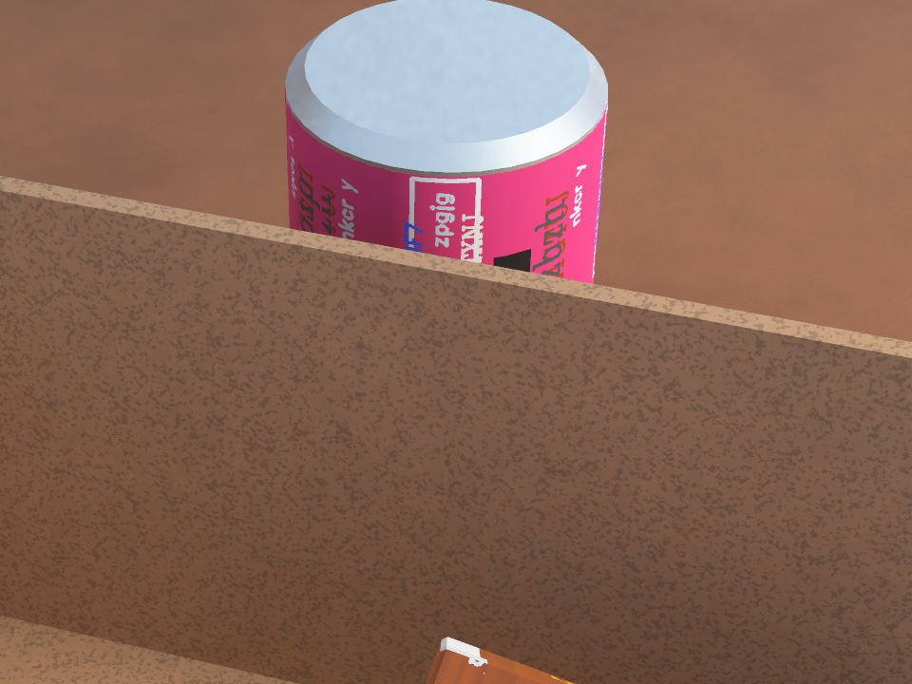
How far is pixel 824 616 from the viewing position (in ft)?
1.266

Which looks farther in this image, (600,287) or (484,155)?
(484,155)

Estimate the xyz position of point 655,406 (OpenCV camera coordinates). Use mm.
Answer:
(36, 12, 366)

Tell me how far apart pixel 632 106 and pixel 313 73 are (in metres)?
0.240

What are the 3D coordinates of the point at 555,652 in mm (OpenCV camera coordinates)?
(20, 63, 412)

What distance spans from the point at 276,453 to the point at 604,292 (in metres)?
0.080

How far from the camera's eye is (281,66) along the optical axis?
0.648 m

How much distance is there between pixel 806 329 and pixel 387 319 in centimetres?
7.6

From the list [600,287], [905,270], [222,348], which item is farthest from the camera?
[905,270]

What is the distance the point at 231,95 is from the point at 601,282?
0.145m

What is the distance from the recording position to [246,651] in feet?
1.436

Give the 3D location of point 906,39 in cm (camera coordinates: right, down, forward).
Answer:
(14.9, -10.0, 67.1)

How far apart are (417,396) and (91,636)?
0.375ft

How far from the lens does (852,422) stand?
35.6 centimetres

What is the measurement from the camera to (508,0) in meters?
0.685

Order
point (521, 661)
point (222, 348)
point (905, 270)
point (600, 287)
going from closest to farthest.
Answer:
point (600, 287) → point (222, 348) → point (521, 661) → point (905, 270)

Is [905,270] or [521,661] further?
[905,270]

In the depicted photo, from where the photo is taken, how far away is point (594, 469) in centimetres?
37.9

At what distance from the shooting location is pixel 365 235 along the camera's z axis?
1.324 ft

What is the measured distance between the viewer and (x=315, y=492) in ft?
1.322

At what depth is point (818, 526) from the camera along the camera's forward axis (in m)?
0.373

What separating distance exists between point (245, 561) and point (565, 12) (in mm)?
313

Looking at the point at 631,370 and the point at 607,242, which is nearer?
the point at 631,370
